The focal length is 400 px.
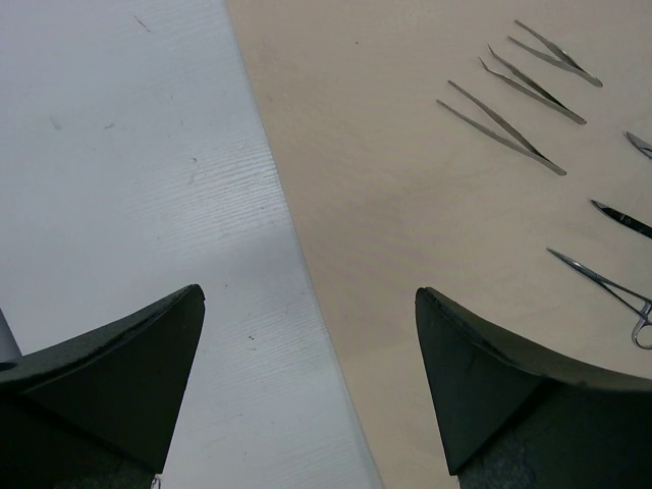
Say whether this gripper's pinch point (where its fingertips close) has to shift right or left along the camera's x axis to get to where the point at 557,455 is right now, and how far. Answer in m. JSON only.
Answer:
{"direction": "right", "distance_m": 0.042}

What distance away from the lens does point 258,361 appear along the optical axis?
35.9cm

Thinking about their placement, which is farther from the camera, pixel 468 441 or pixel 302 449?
pixel 302 449

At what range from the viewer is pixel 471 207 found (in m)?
0.364

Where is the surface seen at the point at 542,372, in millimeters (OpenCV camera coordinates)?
(40, 22, 72)

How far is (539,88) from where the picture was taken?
359 mm

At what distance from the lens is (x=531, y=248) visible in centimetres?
37.4

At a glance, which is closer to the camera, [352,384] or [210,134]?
[210,134]

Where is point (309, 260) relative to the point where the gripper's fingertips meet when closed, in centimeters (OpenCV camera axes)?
(-0.8, -0.7, 20.5)

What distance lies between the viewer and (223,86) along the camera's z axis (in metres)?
0.334

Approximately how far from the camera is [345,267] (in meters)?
0.358

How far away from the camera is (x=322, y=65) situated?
13.37 inches

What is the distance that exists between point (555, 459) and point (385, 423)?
340 millimetres

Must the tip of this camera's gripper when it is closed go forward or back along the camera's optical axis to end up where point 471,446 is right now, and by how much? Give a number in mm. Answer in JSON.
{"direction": "back", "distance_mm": 55}

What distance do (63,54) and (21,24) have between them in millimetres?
36

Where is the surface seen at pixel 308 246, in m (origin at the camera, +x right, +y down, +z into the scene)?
(-0.014, -0.003, 0.353)

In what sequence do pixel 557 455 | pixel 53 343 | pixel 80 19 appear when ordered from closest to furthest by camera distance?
pixel 557 455 < pixel 80 19 < pixel 53 343

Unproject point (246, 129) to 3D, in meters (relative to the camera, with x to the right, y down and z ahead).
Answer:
(-0.066, -0.101, 0.339)

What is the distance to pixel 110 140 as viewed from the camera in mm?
329

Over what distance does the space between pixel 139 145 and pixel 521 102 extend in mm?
337

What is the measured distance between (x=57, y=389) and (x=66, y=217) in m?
0.316

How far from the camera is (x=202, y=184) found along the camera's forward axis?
0.340m

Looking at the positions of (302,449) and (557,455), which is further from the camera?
(302,449)

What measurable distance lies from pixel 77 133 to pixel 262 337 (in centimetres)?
23.0

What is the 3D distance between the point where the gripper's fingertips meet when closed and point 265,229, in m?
0.207

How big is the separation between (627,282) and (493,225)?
0.498 feet

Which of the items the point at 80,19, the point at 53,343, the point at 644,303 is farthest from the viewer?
the point at 644,303
